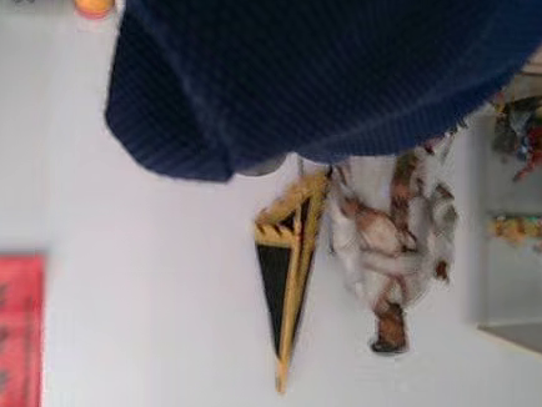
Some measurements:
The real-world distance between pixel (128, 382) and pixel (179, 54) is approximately 1.41 m.
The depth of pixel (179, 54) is 0.07 m.
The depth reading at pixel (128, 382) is 1.33 m.
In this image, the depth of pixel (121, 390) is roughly 1.33 m.
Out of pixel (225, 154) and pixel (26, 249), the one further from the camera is pixel (26, 249).
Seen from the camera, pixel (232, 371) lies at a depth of 1.40 m.
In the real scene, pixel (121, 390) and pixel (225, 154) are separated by 1.40 m, point to point.
